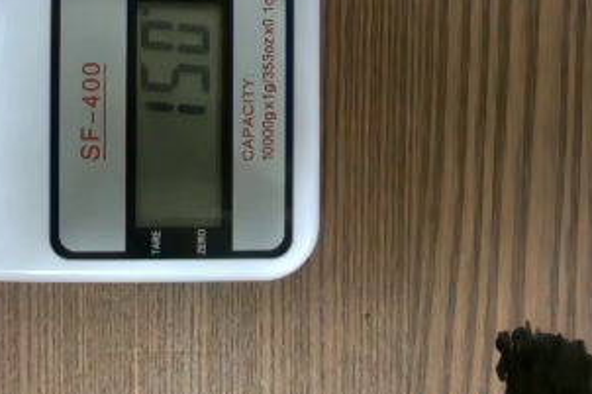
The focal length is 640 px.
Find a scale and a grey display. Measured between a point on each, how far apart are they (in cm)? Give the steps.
Scale: pixel (59, 134), depth: about 14.5 cm
Grey display: pixel (181, 85), depth: about 14.8 cm
Gap across the image: about 3.0 cm
Depth gap = 14.8 - 14.5 = 0.3 cm
Distance = sqrt(gap across the image^2 + depth gap^2) = sqrt(3.0^2 + 0.3^2) = 3.0 cm
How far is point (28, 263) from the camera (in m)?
0.146
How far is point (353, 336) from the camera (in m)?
0.166
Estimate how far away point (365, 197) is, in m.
0.165
